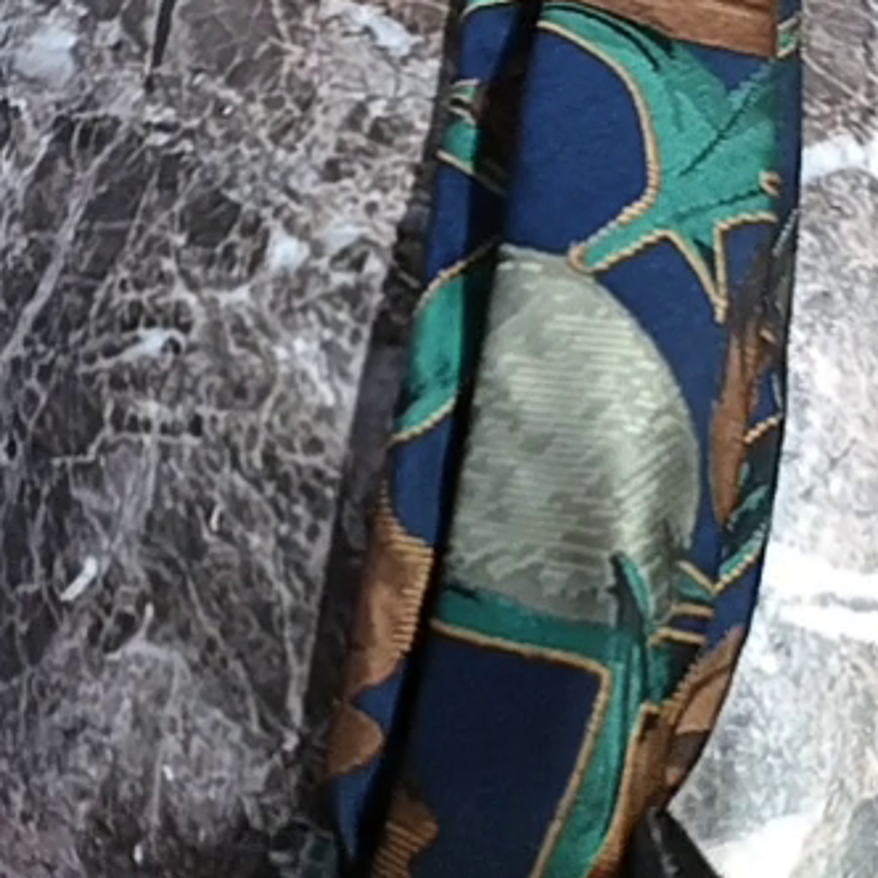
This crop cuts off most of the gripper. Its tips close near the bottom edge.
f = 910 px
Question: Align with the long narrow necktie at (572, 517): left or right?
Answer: From what I can see, right.

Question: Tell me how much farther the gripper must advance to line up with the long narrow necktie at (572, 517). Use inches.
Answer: About 1.0in.

